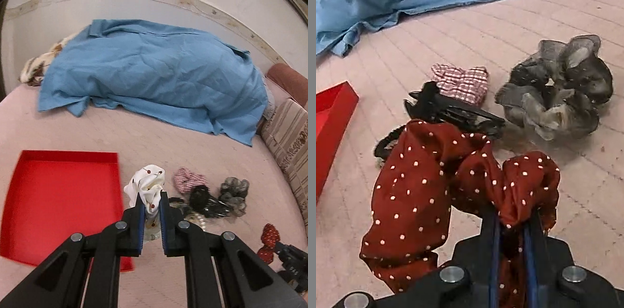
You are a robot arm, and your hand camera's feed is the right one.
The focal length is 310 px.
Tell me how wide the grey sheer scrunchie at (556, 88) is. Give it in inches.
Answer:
~3.9 inches
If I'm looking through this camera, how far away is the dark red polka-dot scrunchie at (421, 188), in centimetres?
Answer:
~11.3 centimetres
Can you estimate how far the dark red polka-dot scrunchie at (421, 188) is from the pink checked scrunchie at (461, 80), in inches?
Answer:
~8.5 inches
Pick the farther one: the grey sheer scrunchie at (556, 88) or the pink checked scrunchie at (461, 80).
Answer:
the pink checked scrunchie
